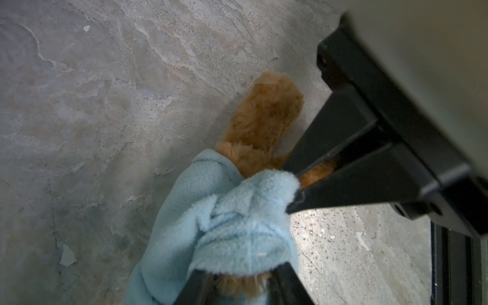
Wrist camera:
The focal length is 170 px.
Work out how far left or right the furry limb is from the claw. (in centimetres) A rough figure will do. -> right: 2
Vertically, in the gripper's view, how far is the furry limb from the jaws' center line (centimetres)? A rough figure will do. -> up: 5
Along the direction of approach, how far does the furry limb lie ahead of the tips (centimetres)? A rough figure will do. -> 9
